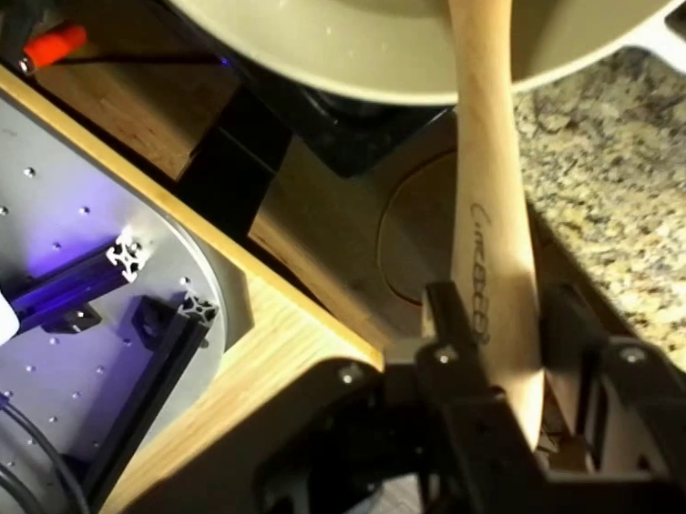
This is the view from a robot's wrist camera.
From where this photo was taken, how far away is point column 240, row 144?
69.3 cm
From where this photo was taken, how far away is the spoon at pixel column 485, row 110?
17.8 cm
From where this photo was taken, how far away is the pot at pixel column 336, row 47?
28.4 cm
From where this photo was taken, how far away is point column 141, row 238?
46.4 cm
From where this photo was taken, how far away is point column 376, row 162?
39.1 cm
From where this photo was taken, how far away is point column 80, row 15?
131.9 cm
